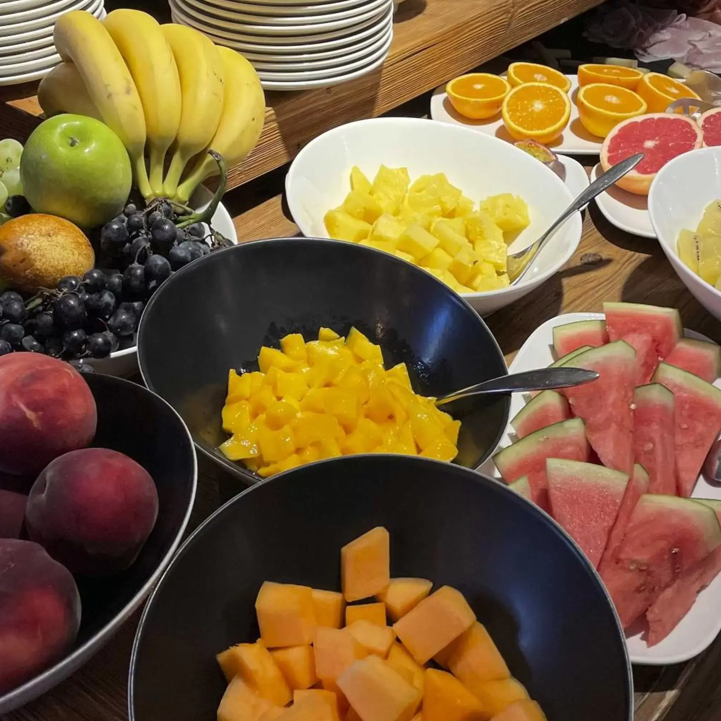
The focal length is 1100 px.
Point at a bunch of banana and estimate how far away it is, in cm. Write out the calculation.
Pixel: (157, 95)
Opposite edges: (53, 37), (252, 147)
Size in the image = √((252 − 53)² + (147 − 37)²) = 227 px
True size ≈ 17.0 cm
Distance from the camera = focal length × true size / size in the image = 1100 × 17.0 / 227 = 82.4 cm
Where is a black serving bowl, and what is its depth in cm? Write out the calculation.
Pixel: (310, 302)
Opposite edges: (142, 319), (498, 345)
Size in the image = √((498 − 142)² + (345 − 319)²) = 357 px
True size ≈ 25.1 cm
Distance from the camera = focal length × true size / size in the image = 1100 × 25.1 / 357 = 77.3 cm
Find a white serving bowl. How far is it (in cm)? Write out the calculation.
Pixel: (432, 157)
Opposite edges: (302, 148), (579, 222)
Size in the image = √((579 − 302)² + (222 − 148)²) = 287 px
True size ≈ 25.3 cm
Distance from the camera = focal length × true size / size in the image = 1100 × 25.3 / 287 = 97.0 cm
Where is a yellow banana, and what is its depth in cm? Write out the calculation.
Pixel: (150, 80)
Opposite edges: (133, 9), (161, 195)
Size in the image = √((161 − 133)² + (195 − 9)²) = 188 px
True size ≈ 13.9 cm
Distance from the camera = focal length × true size / size in the image = 1100 × 13.9 / 188 = 81.3 cm
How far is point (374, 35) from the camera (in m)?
0.98
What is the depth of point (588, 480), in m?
0.71
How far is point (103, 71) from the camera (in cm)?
79.4
